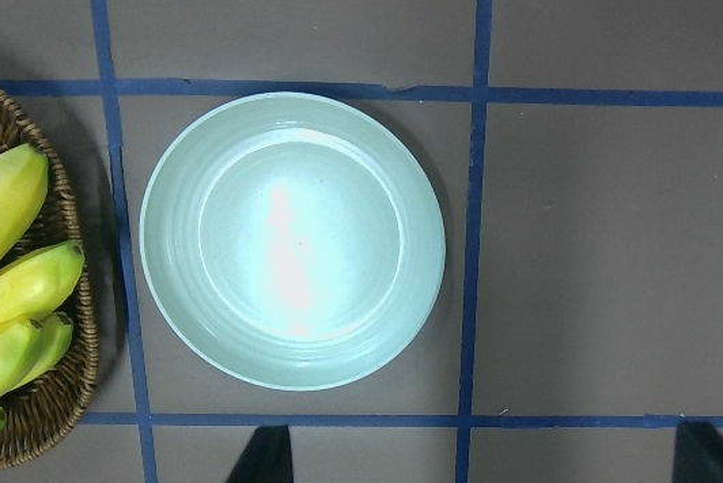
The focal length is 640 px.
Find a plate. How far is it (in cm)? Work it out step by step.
Position in the image: (291, 229)
Edge pixels: (140, 241), (443, 241)
Size in the image = 443 - 140 = 303 px
True size ≈ 19.5 cm
Depth = focal length × true size / size in the image = 640 × 19.5 / 303 = 41.2 cm
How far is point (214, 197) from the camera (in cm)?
41.7
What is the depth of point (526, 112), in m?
0.415
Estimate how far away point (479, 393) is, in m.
0.472
